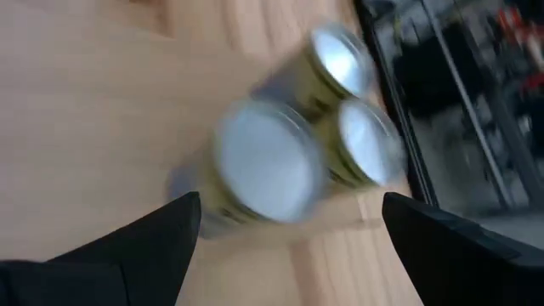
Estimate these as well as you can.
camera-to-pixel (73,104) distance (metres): 0.189
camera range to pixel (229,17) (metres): 0.362
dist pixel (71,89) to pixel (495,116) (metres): 3.124
